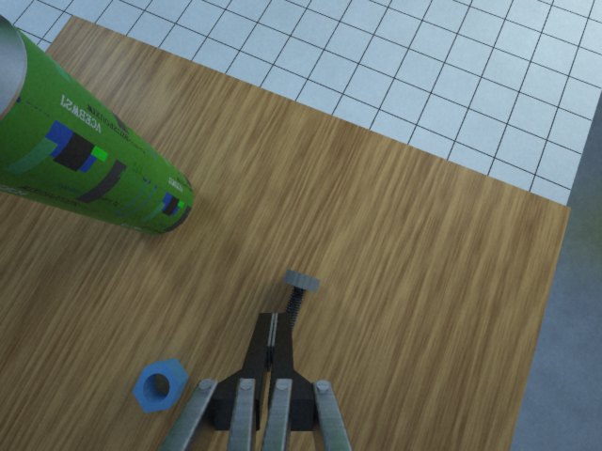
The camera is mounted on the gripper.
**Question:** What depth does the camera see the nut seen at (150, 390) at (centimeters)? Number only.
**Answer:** 17

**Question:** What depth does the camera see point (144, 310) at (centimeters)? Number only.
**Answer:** 19

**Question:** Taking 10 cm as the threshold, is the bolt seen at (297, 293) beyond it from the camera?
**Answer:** Yes

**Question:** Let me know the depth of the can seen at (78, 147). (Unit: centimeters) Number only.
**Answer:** 10

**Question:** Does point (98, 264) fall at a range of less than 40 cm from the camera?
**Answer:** Yes

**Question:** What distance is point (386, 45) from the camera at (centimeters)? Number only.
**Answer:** 23

